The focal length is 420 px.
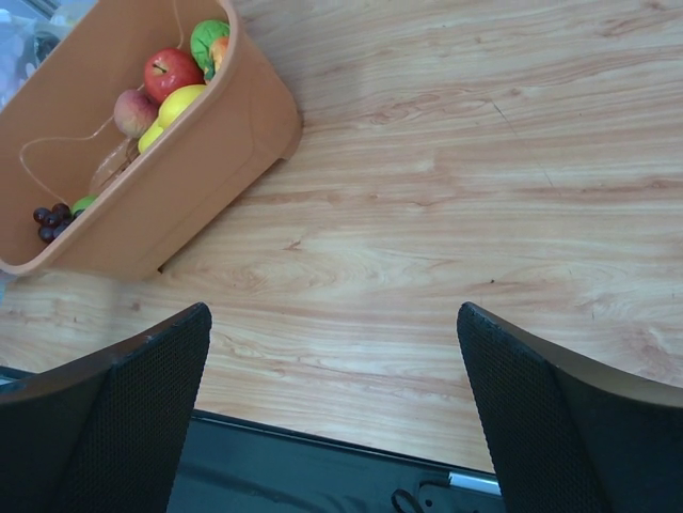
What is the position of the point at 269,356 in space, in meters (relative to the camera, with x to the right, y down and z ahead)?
(-0.077, 0.115, 0.470)

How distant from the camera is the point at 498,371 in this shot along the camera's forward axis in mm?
112

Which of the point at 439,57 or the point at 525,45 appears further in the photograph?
the point at 439,57

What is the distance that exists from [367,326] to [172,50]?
0.441 metres

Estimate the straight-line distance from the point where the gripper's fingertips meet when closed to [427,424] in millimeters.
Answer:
284

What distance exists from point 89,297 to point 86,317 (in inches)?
1.22

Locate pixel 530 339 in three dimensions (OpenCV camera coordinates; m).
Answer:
(0.049, 0.021, 0.103)

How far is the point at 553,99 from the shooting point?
16.03 inches

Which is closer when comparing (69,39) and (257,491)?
(257,491)

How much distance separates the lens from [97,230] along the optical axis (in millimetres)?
428

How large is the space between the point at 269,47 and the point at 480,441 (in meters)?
0.569

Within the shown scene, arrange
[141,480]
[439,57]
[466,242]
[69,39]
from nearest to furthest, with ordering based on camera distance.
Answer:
1. [141,480]
2. [466,242]
3. [439,57]
4. [69,39]

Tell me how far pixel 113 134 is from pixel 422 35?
0.473m

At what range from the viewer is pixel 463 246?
1.341ft

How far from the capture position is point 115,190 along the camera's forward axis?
395 millimetres

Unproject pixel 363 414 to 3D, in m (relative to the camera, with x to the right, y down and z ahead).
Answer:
(0.026, 0.158, 0.410)

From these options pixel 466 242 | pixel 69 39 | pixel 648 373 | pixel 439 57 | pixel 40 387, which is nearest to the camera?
pixel 40 387

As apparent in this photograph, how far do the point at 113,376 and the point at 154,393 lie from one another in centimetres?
2.0

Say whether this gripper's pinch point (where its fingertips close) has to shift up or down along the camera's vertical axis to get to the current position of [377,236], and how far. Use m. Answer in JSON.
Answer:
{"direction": "up", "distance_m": 0.040}

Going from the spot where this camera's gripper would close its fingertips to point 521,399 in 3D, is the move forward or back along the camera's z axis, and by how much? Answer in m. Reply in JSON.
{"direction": "back", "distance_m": 0.050}

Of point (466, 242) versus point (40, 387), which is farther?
point (466, 242)

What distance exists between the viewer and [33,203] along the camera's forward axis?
54.8 centimetres

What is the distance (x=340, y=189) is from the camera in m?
0.485

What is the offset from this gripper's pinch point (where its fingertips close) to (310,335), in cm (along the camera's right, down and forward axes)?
(-2.9, 6.8, 30.7)

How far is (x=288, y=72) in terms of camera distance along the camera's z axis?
56.9 centimetres

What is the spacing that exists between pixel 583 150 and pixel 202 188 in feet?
1.295

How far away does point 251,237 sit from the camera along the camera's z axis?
52.3 cm
